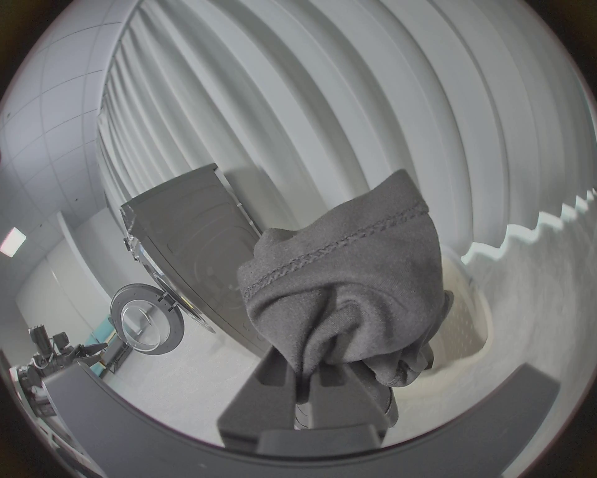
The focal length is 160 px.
deeper of the spot at column 187, row 214 and the spot at column 248, row 170 = spot at column 248, row 170
the spot at column 340, row 180 z distance from camera (cm) = 54
farther of the spot at column 344, row 129 and the spot at column 226, row 220 = spot at column 226, row 220
the spot at column 337, row 194 behind the spot at column 317, row 123 (depth) (cm) = 14
distance from the spot at column 226, row 220 to the spot at column 317, row 123 (cm) = 48
Euclidean the spot at column 337, row 194–the spot at column 340, row 180 (cm) = 7
